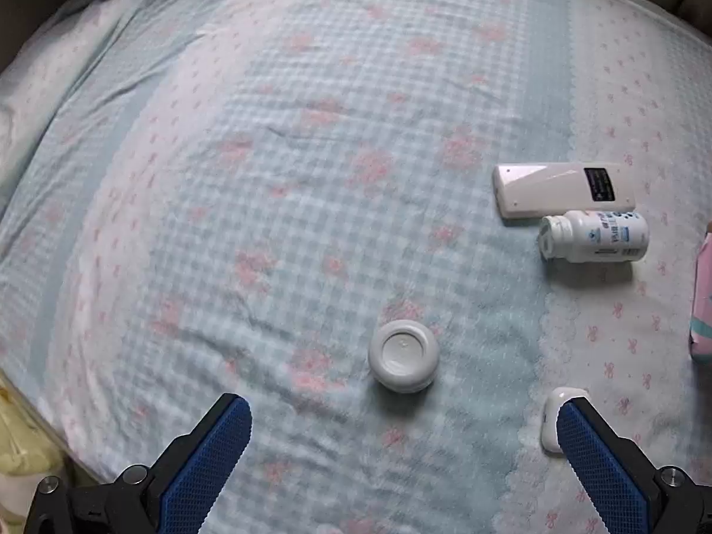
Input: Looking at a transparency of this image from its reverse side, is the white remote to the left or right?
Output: left
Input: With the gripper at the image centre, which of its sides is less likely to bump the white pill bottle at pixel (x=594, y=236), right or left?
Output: left
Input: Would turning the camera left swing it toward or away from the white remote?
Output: away from
